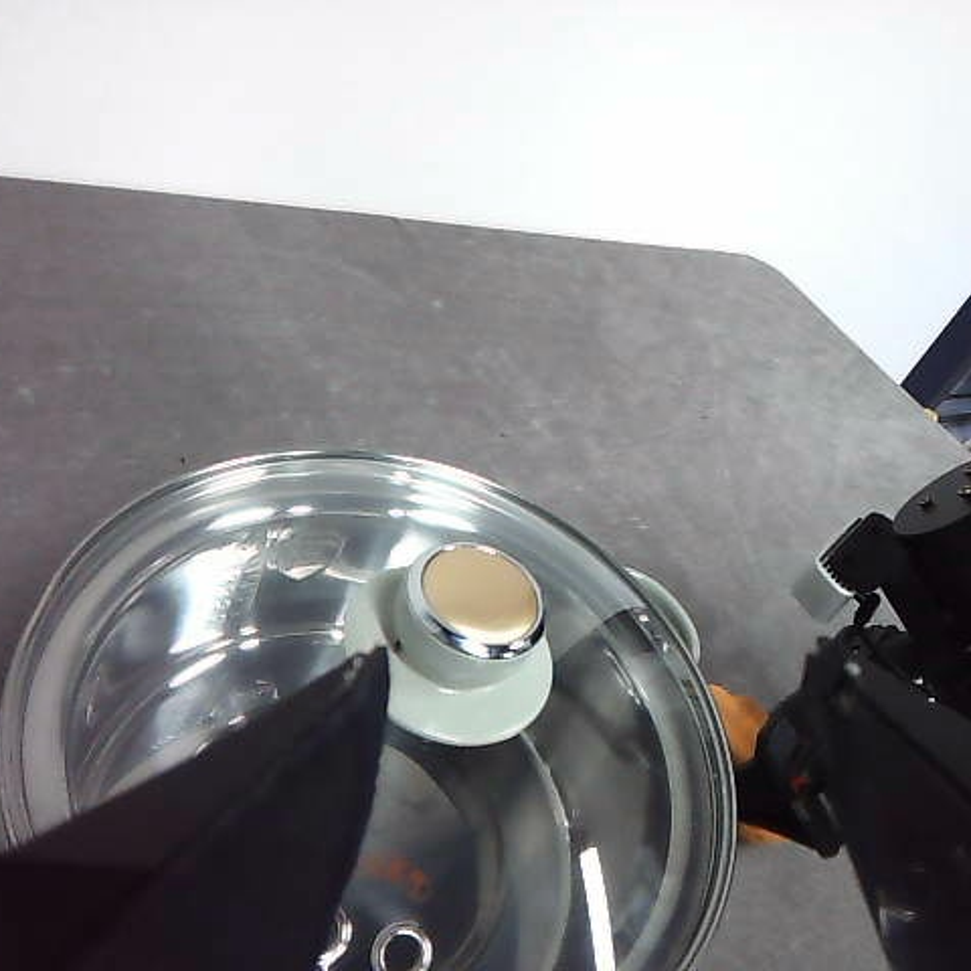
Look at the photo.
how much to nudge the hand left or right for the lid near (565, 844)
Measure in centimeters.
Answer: Left 1.4 centimeters
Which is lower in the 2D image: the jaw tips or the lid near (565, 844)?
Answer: The lid near (565, 844)
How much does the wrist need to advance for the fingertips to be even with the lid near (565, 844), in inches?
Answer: Approx. 7.6 inches
